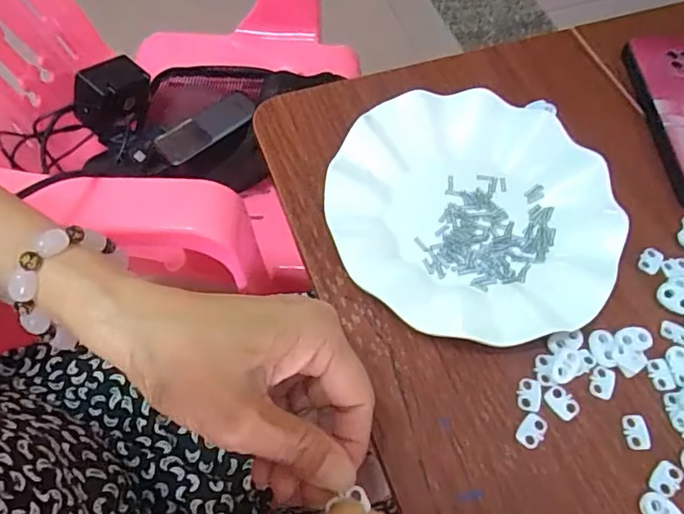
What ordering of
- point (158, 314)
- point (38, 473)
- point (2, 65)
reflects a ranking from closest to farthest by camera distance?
point (158, 314) → point (38, 473) → point (2, 65)

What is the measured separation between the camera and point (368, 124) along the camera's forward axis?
38.2cm

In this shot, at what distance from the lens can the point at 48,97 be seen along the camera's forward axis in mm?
639

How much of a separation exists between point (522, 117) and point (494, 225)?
0.311 feet

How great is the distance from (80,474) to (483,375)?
0.823 ft

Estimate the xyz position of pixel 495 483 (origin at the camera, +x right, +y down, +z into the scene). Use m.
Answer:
(0.083, 0.121, 0.293)

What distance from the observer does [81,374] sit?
0.41 m

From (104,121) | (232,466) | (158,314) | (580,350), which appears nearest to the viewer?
(158,314)

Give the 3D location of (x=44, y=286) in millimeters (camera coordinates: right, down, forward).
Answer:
(-124, 12, 228)

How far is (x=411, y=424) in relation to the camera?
30.7 centimetres

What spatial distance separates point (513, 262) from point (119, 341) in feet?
0.79

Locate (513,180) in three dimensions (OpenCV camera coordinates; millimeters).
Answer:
(121, -54, 383)

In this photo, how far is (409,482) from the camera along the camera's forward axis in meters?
0.29

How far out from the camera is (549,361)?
1.048 feet

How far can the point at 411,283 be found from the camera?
1.108 ft

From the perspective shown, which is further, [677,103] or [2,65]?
[2,65]

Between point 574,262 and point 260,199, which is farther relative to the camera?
point 260,199

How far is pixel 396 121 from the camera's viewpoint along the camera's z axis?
39.1cm

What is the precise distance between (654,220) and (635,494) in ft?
0.61

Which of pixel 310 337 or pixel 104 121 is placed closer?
pixel 310 337

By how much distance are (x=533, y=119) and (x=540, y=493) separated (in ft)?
0.83

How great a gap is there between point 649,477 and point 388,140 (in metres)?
0.26

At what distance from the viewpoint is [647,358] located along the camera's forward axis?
1.071 ft
